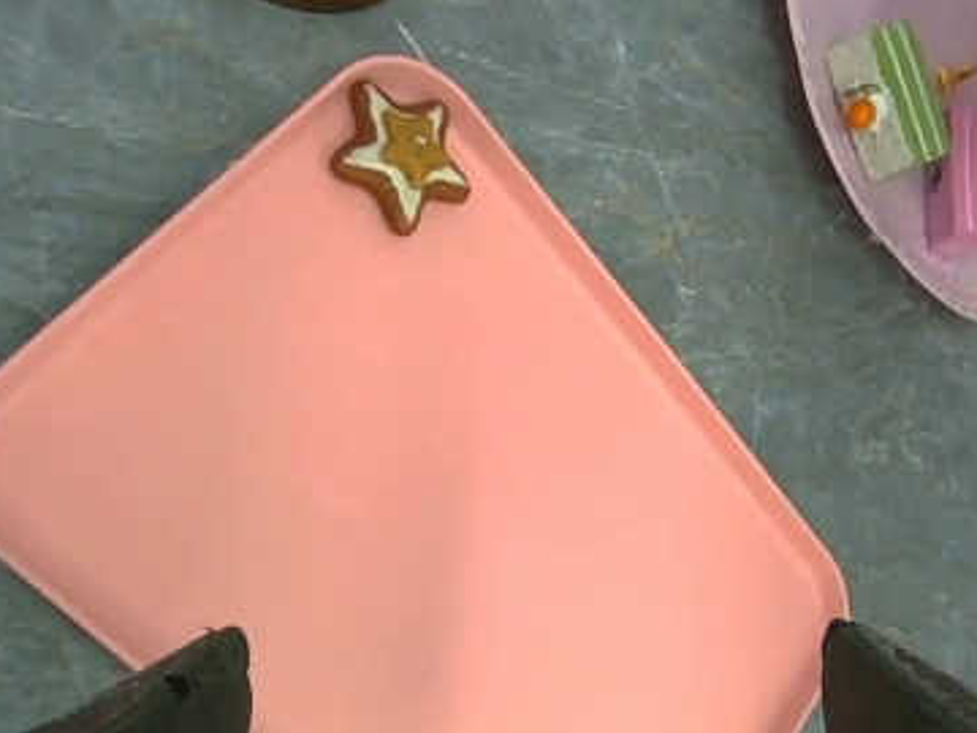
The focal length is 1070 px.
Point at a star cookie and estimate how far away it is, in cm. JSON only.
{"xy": [394, 158], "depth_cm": 35.7}
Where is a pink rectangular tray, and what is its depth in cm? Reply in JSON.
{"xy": [533, 601], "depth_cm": 39.1}
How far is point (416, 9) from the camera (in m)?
0.384
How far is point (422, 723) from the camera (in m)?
0.363
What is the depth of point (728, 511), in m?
0.446
